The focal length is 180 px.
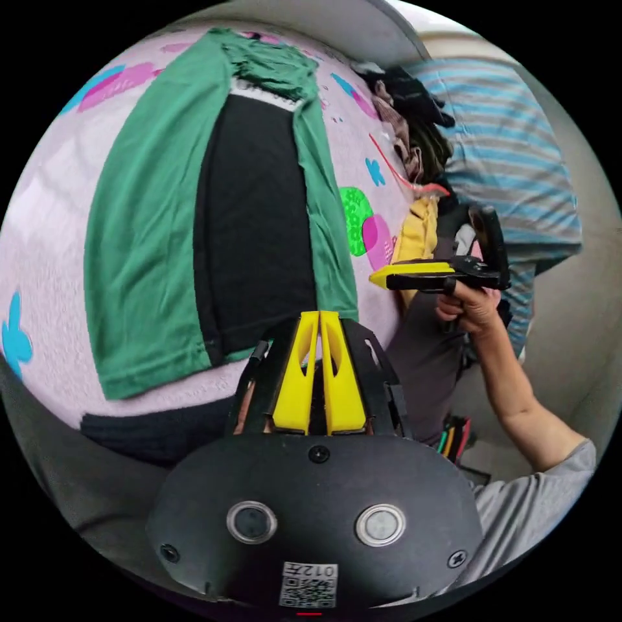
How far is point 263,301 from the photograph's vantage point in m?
0.20

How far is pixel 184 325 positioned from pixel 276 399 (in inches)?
5.23

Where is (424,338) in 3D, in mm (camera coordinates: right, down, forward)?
(222, 45, 326)

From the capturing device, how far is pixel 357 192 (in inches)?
12.56

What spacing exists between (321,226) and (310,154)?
0.13m

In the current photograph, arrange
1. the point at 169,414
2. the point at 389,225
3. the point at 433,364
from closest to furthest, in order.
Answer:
the point at 169,414 → the point at 433,364 → the point at 389,225

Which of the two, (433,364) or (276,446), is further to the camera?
(433,364)

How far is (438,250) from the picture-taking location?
18.32 inches

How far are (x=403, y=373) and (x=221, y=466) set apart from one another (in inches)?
12.75

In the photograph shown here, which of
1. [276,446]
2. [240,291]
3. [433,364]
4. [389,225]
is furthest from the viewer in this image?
[389,225]

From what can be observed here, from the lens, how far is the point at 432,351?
31.0 cm

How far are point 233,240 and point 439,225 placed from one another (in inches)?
29.82

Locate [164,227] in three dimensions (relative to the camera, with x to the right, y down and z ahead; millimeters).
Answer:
(-141, -83, 123)

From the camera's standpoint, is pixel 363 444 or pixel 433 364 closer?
pixel 363 444

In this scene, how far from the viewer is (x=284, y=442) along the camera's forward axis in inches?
1.94

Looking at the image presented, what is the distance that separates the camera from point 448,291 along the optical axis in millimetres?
183

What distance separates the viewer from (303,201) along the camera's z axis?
227mm

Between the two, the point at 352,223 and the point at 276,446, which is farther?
the point at 352,223

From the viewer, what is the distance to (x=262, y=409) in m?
0.06

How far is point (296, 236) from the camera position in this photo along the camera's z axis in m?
0.22

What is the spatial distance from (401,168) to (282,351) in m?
0.74

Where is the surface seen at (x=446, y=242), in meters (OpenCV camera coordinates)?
(0.449, -0.251, 0.493)

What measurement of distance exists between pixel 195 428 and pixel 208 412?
2.2 cm
